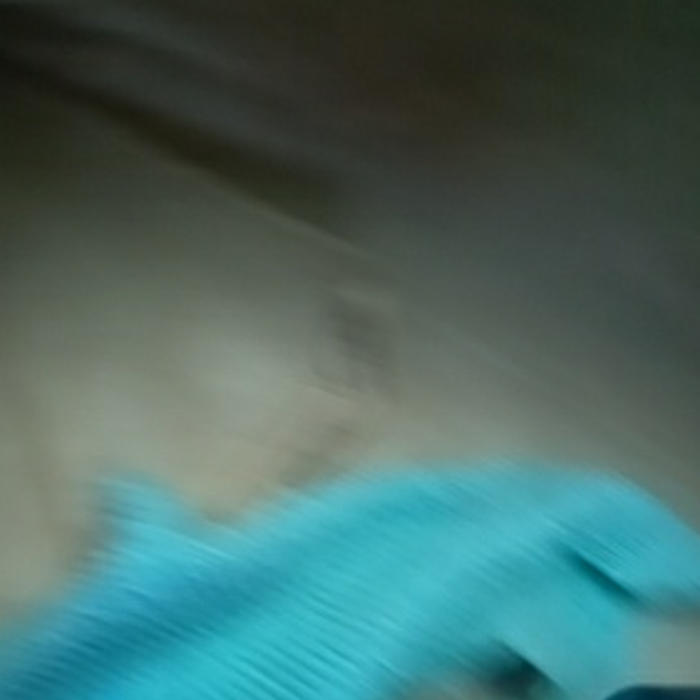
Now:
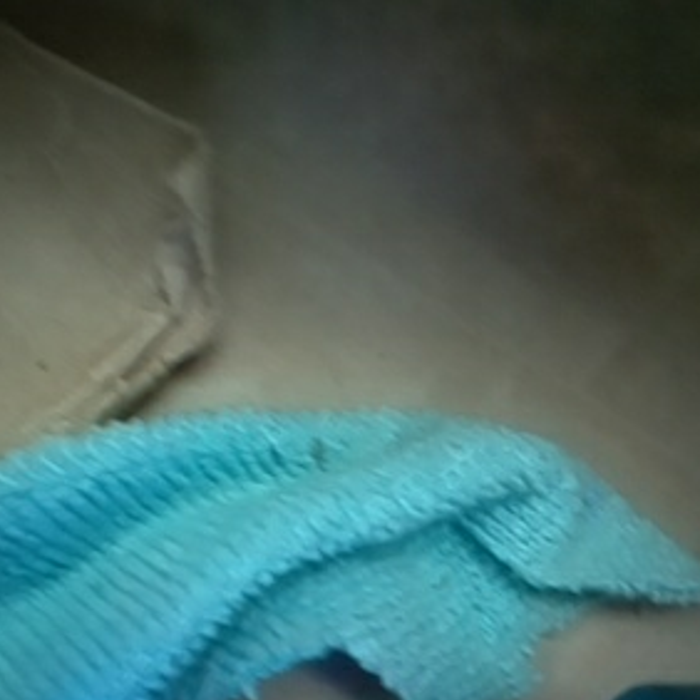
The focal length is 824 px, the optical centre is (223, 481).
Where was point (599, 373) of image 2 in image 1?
[670, 434]
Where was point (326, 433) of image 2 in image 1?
[469, 483]
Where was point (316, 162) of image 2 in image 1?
[443, 273]
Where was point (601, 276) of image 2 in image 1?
[670, 359]
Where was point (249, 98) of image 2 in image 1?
[389, 224]
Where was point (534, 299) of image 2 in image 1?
[618, 377]
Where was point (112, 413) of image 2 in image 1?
[298, 475]
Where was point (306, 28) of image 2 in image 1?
[440, 173]
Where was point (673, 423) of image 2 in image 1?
out of view
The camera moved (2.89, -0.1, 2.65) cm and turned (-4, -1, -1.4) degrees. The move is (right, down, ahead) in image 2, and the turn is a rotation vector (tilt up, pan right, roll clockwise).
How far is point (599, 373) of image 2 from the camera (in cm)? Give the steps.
In image 1: (670, 434)
Lens distortion: too large to triangulate
Depth ≈ 11.2 cm
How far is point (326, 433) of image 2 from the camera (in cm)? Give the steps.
In image 1: (469, 483)
Lens distortion: small
Without the rotation = (469, 483) rotated by (4, 1, 1.4) degrees = (486, 431)
Disparity in x = 486 - 326 = 160 px
Pixels from centre = 486 - 223 = 263 px
Depth = (focal length * move right - pixels from centre * move ahead) / disparity = (824 * 2.89 - 263 * 2.65) / 160 = (2381.36 - 696.95) / 160 = 1684.41 / 160 = 10.5 cm
